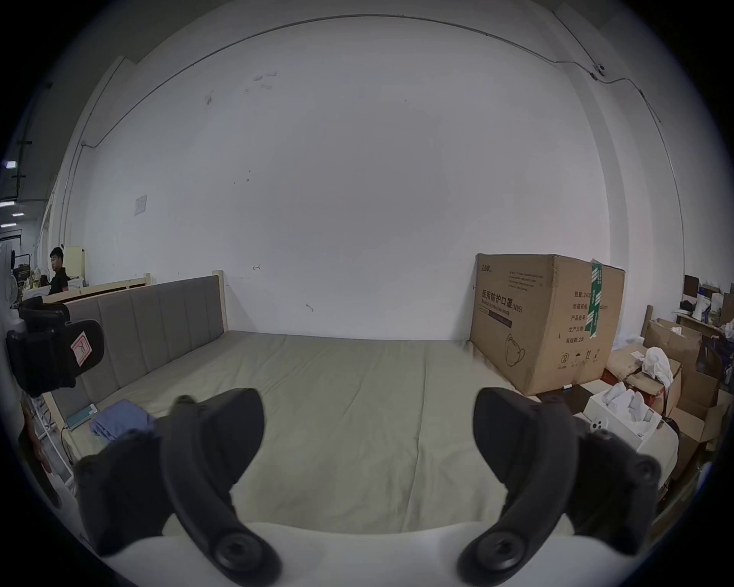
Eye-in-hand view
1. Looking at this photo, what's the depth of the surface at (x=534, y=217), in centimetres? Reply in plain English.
In camera coordinates, the surface at (x=534, y=217) has a depth of 101.4 cm.
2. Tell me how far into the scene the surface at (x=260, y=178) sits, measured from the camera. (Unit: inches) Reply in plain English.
The surface at (x=260, y=178) lies at roughly 42.2 in from the camera.
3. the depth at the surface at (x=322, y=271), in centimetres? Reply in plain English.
The camera sees the surface at (x=322, y=271) at a depth of 114.7 cm.
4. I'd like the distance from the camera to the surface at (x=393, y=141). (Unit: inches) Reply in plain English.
The camera sees the surface at (x=393, y=141) at a depth of 40.0 in.
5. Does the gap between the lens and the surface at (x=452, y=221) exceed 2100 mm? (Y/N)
N.
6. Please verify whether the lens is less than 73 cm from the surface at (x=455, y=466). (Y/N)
Y.
